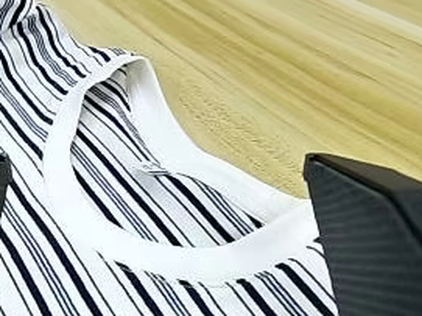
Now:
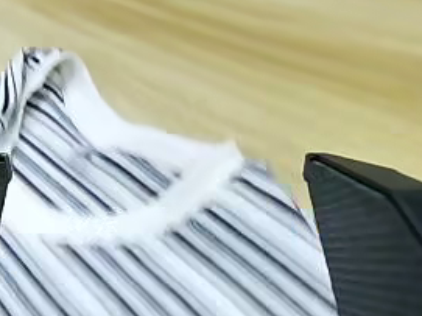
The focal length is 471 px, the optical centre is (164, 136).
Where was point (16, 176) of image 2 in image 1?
[72, 177]
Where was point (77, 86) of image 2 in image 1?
[144, 95]
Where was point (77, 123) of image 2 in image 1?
[143, 135]
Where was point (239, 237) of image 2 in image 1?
[315, 303]
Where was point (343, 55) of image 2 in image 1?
out of view
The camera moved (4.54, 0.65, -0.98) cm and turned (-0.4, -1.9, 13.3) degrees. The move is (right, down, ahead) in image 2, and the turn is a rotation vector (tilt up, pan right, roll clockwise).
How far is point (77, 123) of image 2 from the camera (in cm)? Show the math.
Match in image 1: (143, 135)
Lens distortion: small
With the camera's turn undone = (143, 135) rotated by (0.4, 1.9, -13.3) degrees = (158, 135)
Shift in x = 158 − 77 = 81 px
Pixels from centre = 158 − 164 = -6 px
Depth = (focal length × move right − pixels from centre × move ahead) ÷ shift = (471 × 4.54 − (-6) × (-0.98)) ÷ 81 = (2138.34 − 5.88) ÷ 81 = 2132.46 ÷ 81 = 26.3 cm
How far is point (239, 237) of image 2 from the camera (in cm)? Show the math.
Match in image 1: (315, 303)
Lens distortion: small
With the camera's turn undone = (315, 303) rotated by (0.4, 1.9, -13.3) degrees = (366, 260)
Shift in x = 366 − 239 = 127 px
Pixels from centre = 366 − 164 = 202 px
Depth = (focal length × move right − pixels from centre × move ahead) ÷ shift = (471 × 4.54 − 202 × (-0.98)) ÷ 127 = (2138.34 − (-197.96)) ÷ 127 = 2336.3 ÷ 127 = 18.4 cm
